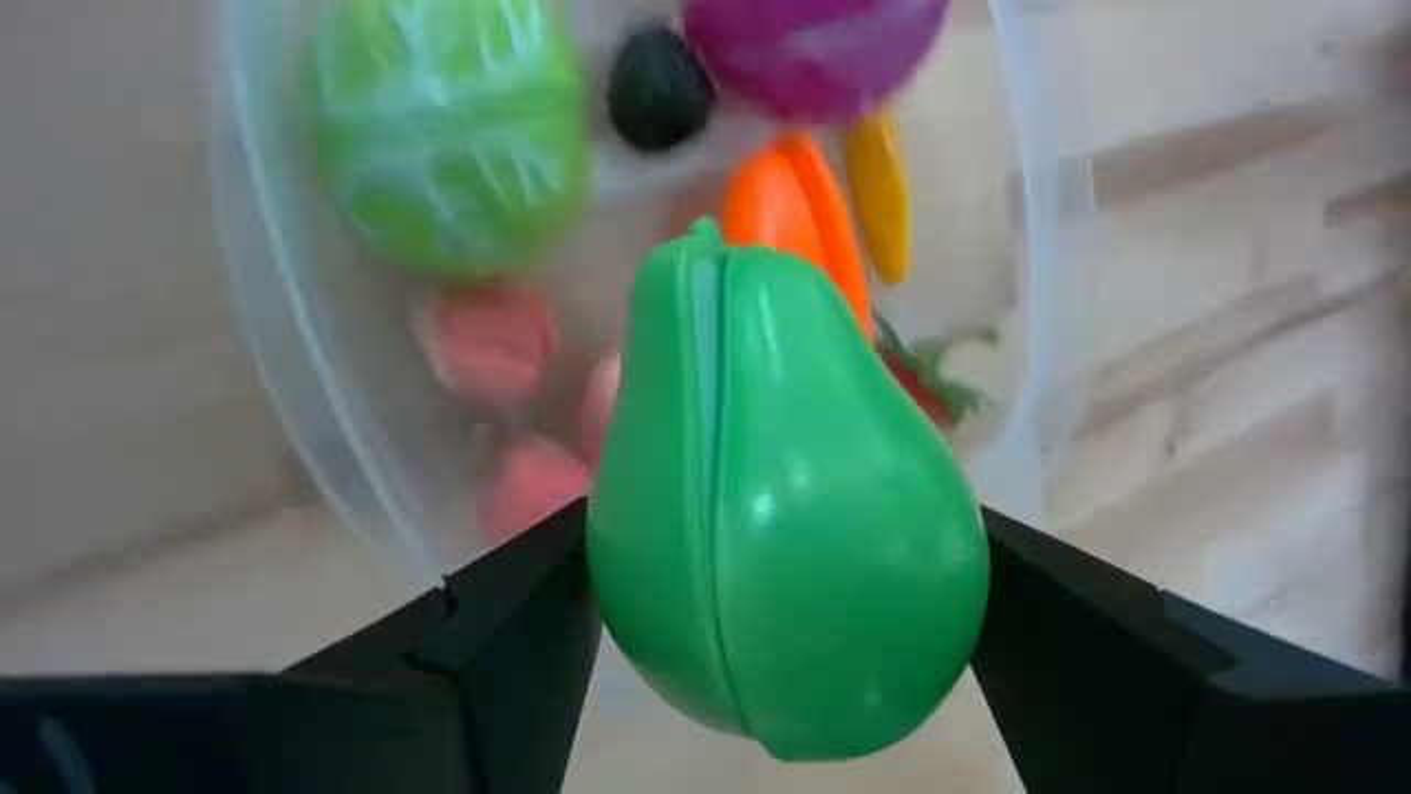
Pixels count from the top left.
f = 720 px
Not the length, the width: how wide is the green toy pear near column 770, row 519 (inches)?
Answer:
Edge to edge, the green toy pear near column 770, row 519 spans 1.8 inches.
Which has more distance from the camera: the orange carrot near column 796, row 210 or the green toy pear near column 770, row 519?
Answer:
Looking at the green toy pear near column 770, row 519 and the orange carrot near column 796, row 210, the one further back is the orange carrot.
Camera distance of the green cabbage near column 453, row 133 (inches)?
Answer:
The distance from the camera to the green cabbage near column 453, row 133 is 4.5 inches.
